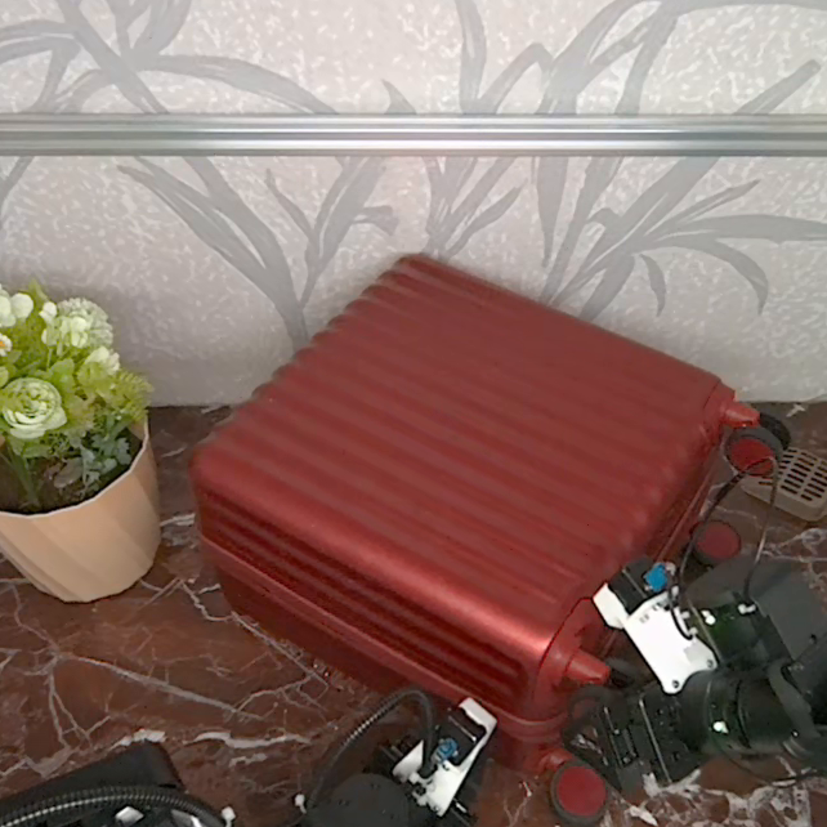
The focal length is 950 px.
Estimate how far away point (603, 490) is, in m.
0.835
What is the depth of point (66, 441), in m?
0.951
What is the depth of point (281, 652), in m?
1.009
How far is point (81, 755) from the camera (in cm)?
93.6
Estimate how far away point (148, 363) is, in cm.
122.2
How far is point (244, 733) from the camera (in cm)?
94.5
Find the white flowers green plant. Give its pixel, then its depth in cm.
(66, 408), 87.2 cm
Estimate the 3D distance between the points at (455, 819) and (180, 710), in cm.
34.8
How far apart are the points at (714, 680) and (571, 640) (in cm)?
14.2
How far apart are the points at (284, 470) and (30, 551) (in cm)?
29.4
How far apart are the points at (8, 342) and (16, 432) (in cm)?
8.4
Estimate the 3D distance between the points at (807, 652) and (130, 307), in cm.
88.7
